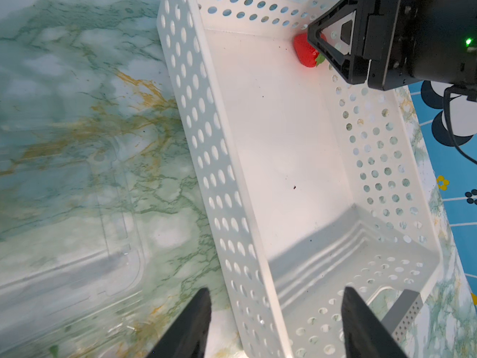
gripper-closest of the white basket seen at (319, 225) and the red strawberry seen at (309, 56)	the white basket
